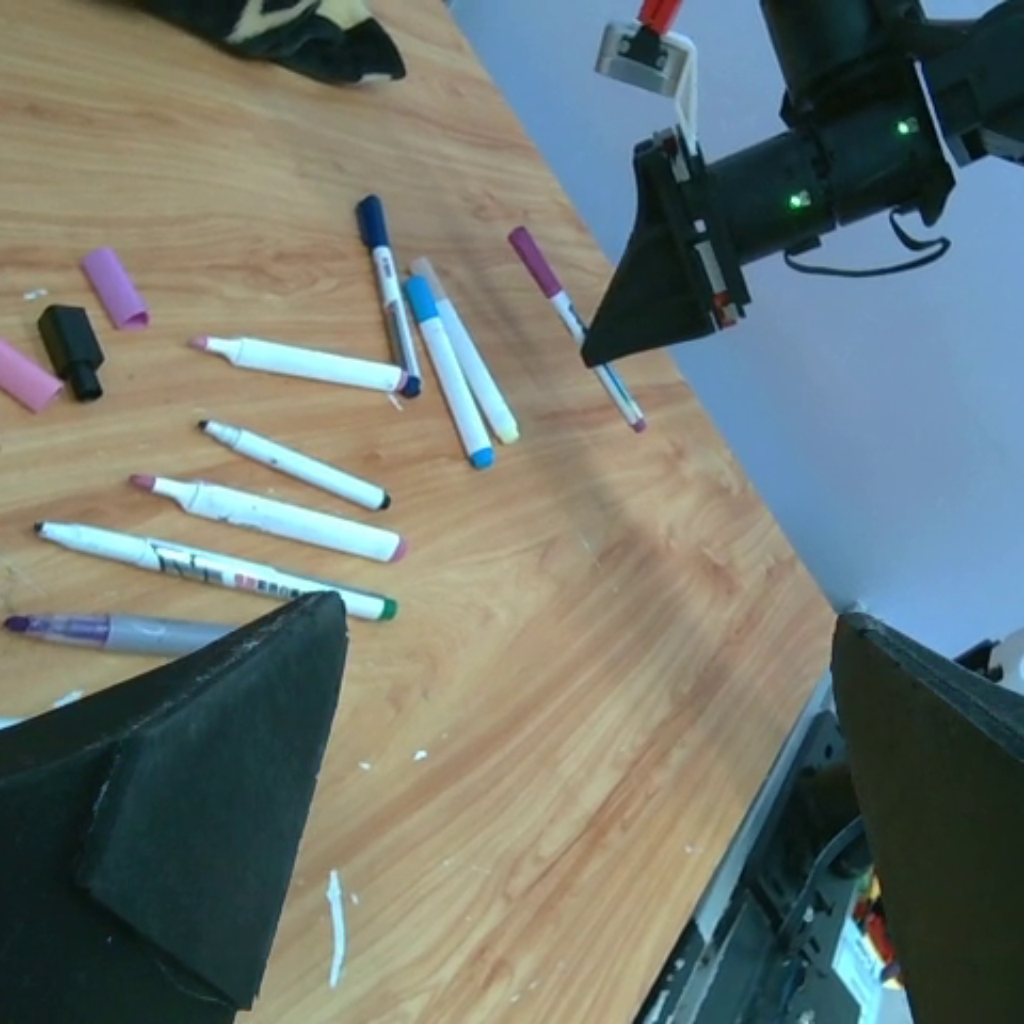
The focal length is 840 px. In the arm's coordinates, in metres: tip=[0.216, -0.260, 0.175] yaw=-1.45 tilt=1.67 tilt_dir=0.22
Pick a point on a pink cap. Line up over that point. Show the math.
Pink cap: at (13, 372)
Where the gripper would land: (164, 896)
Offset right in the picture ≈ -0.114 m
Offset up in the picture ≈ 0.127 m
Picture right, in the arm's axes = (cos(yaw), sin(yaw)) = (cos(-1.45), sin(-1.45)) = (0.121, -0.993)
Picture up, in the arm's axes = (-sin(yaw), cos(yaw)) = (0.993, 0.121)
Move = offset right × picture right + offset up × picture up = -0.114 × (0.121, -0.993) + 0.127 × (0.993, 0.121) = (0.112, 0.129) m
New position = tip + move = (0.216, -0.260) + (0.112, 0.129) = (0.328, -0.131) m
Length of the move = √(0.112² + 0.129²) = 0.171 m
Lined up before the move (within 0.02 m)? 0.171 ≥ 0.02, so no
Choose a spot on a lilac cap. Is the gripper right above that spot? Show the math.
Lilac cap: at (103, 267)
Where the gripper would land: (164, 896)
Offset right in the picture ≈ -0.117 m
Offset up in the picture ≈ 0.196 m
Picture right, in the arm's axes = (cos(yaw), sin(yaw)) = (cos(-1.45), sin(-1.45)) = (0.121, -0.993)
Picture up, in the arm's axes = (-sin(yaw), cos(yaw)) = (0.993, 0.121)
Move = offset right × picture right + offset up × picture up = -0.117 × (0.121, -0.993) + 0.196 × (0.993, 0.121) = (0.180, 0.140) m
New position = tip + move = (0.216, -0.260) + (0.180, 0.140) = (0.396, -0.120) m
Length of the move = √(0.180² + 0.140²) = 0.228 m
Lined up (within 0.02 m)? 0.228 ≥ 0.02, so no
